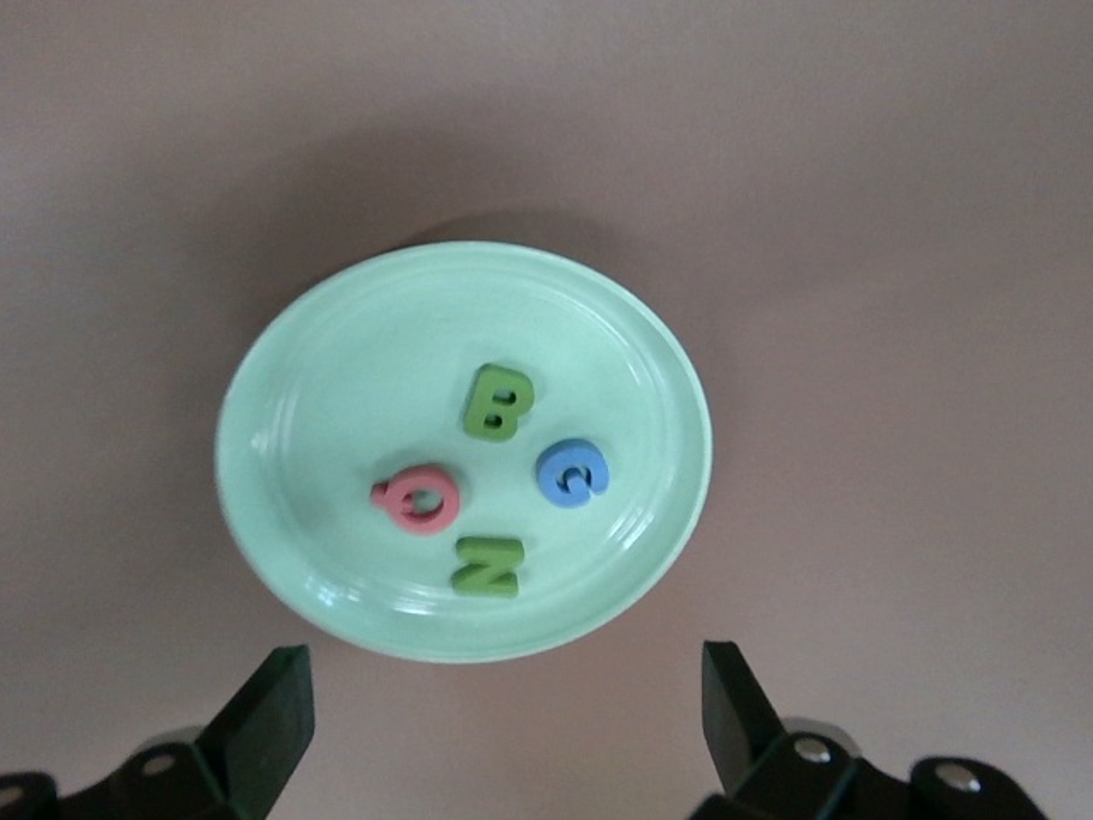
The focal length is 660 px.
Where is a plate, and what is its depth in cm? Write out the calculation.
Location: (325, 410)
Opposite edges: (216, 453), (711, 453)
Apparent span = 711 - 216 = 495 px
Physical span ≈ 19.5 cm
Depth = focal length · physical span / apparent span = 660 · 19.5 / 495 = 26.0 cm
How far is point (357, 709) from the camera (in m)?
0.356
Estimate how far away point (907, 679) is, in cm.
39.7
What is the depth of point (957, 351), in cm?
29.5
